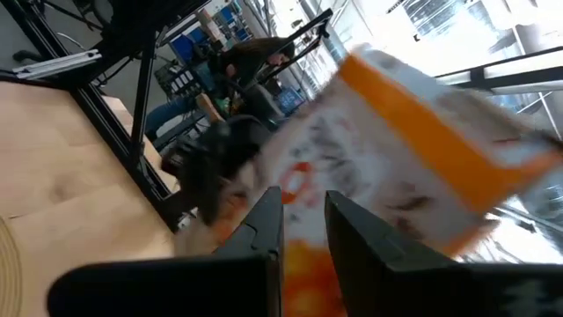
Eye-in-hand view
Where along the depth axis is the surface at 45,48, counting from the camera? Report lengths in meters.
0.616 m
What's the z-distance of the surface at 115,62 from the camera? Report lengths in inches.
25.4 in
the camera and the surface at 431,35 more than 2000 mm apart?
Yes
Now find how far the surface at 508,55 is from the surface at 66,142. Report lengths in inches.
113.9 in
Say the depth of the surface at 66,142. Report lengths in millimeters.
532 mm
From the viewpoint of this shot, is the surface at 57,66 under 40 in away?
Yes
